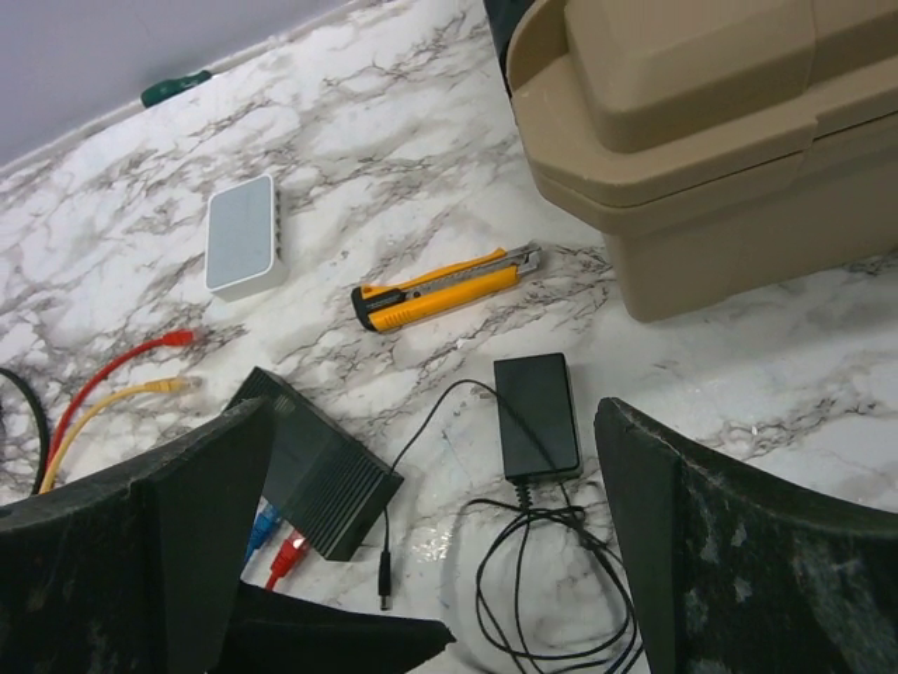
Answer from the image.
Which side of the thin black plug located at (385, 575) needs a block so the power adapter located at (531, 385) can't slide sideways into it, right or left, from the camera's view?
right

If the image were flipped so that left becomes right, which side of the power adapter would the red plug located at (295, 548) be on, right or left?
right

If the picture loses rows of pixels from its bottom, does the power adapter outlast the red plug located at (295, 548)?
yes

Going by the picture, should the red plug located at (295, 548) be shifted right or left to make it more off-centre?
left

